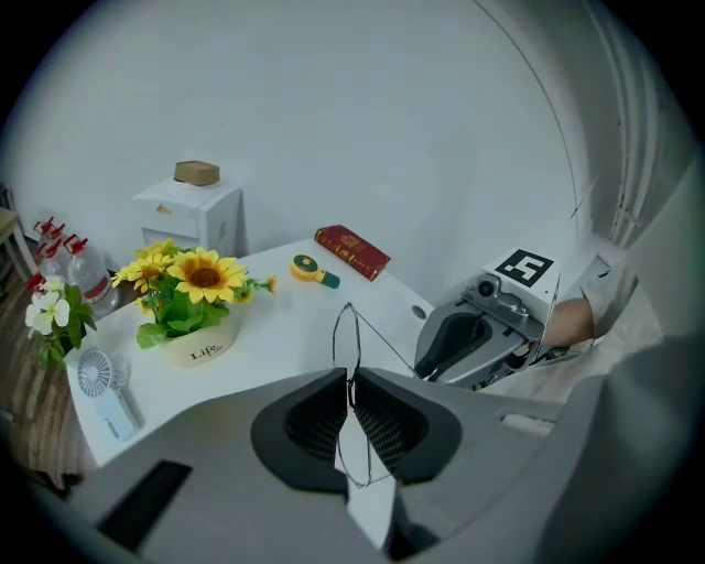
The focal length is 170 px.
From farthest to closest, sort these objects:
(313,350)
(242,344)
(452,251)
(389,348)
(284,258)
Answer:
(452,251) → (284,258) → (389,348) → (313,350) → (242,344)

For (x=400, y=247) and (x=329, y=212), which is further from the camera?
(x=400, y=247)

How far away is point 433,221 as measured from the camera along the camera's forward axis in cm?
83.6

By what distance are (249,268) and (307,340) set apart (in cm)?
24.5

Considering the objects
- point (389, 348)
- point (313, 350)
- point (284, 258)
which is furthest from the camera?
point (284, 258)

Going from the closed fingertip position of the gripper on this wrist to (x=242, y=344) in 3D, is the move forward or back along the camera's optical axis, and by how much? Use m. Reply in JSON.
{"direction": "forward", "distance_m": 0.151}

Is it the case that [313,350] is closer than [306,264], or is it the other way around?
[313,350]

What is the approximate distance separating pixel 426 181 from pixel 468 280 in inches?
38.61

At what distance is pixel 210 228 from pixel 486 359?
681mm

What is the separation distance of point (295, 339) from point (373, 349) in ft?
0.61

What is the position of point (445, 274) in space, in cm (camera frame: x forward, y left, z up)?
(115.6, -70.0, 6.6)

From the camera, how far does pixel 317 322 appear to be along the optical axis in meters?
0.37

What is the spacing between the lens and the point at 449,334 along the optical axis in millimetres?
163

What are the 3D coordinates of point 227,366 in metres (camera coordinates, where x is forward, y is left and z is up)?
(0.222, 0.207, -0.138)

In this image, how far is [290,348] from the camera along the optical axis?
0.982ft

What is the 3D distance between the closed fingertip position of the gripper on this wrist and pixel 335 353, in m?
0.25

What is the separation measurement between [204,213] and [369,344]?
1.903 feet

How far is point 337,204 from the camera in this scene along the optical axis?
70.7 cm

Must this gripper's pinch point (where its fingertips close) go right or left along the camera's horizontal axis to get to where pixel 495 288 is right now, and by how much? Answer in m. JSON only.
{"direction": "right", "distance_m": 0.147}

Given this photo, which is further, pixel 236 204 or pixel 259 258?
pixel 236 204

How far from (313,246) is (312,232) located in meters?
0.21

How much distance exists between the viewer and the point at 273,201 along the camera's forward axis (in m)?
0.64

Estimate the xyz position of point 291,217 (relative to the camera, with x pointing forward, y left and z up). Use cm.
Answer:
(70.8, 27.8, 30.2)

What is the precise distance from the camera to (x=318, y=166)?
0.58m

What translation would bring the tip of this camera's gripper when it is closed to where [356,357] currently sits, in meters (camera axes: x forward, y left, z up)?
(0.239, -0.001, -0.110)

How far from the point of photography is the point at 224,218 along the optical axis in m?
0.50

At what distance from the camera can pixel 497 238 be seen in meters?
0.98
